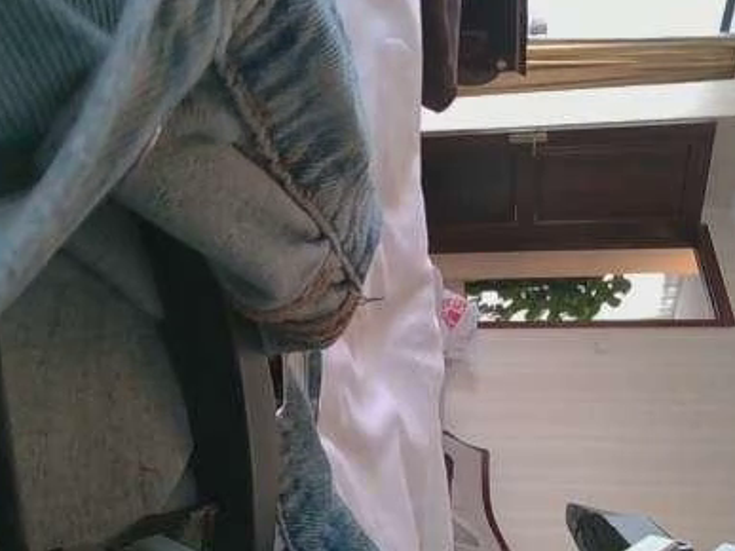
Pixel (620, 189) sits 494 cm from the camera.
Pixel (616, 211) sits 503 cm from the camera.
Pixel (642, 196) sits 494 cm from the camera.
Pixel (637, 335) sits 448 cm from the camera.
